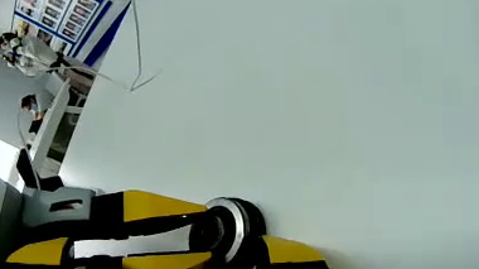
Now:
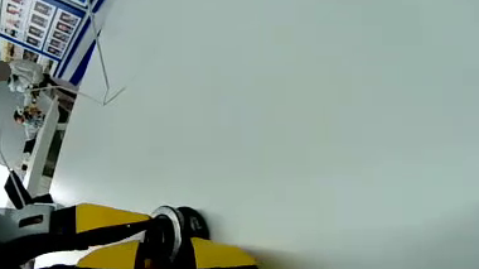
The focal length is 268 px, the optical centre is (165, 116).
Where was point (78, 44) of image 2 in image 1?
[94, 29]
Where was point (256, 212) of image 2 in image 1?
[314, 208]
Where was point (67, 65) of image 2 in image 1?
[81, 48]
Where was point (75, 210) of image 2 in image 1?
[122, 196]
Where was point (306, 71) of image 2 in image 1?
[366, 79]
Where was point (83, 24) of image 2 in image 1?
[101, 9]
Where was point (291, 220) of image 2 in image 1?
[350, 216]
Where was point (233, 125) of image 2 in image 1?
[290, 123]
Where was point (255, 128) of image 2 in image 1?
[314, 127]
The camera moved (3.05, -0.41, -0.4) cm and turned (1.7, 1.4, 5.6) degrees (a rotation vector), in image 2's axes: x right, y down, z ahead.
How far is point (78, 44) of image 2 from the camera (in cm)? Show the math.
In image 1: (94, 29)
Lens distortion: too large to triangulate
Estimated depth ~ 307.0 cm
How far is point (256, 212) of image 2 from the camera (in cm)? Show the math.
In image 1: (314, 208)
Lens distortion: too large to triangulate
Estimated depth ~ 11.2 cm
